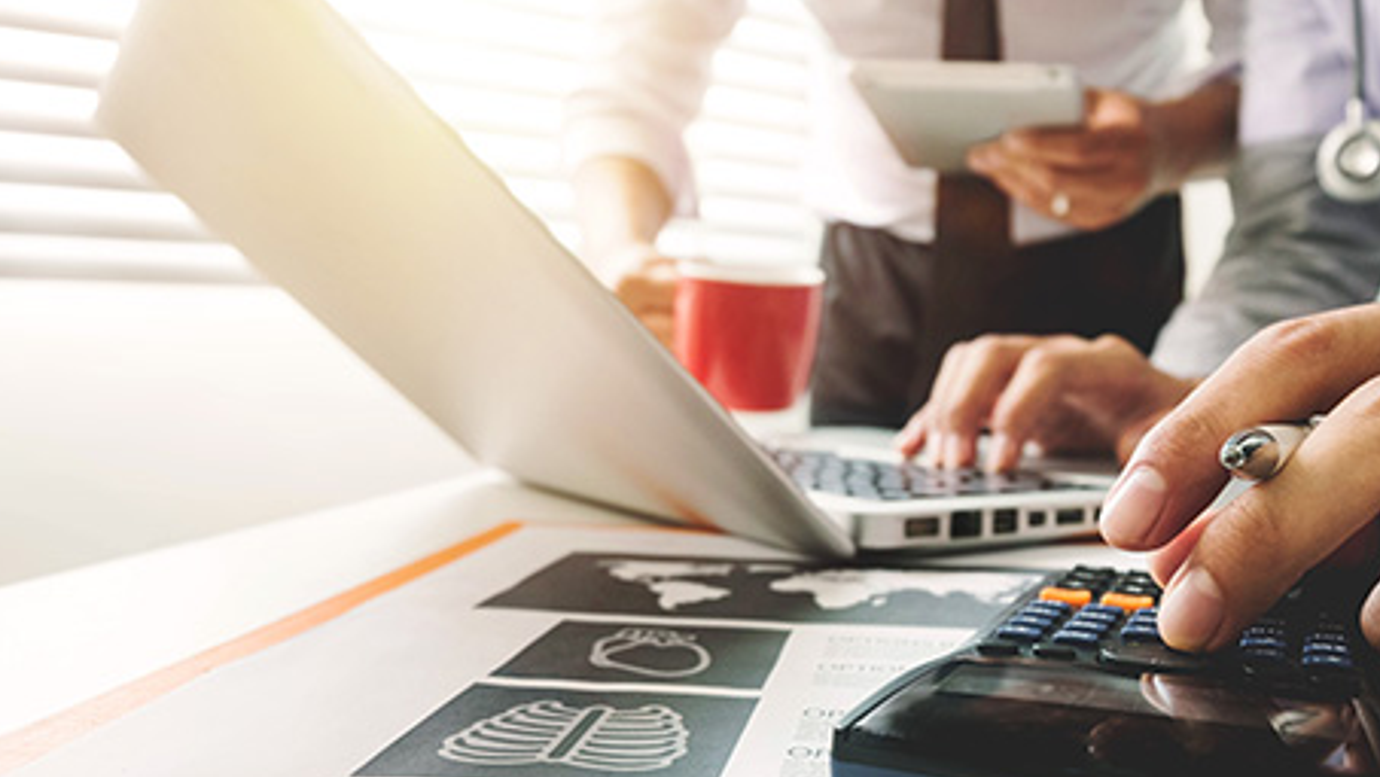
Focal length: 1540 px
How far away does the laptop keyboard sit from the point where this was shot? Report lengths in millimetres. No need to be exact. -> 687mm.
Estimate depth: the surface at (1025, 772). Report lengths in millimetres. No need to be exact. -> 339mm.
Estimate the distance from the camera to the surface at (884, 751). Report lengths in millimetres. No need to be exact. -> 347mm.
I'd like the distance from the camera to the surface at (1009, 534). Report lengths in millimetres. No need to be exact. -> 619mm.
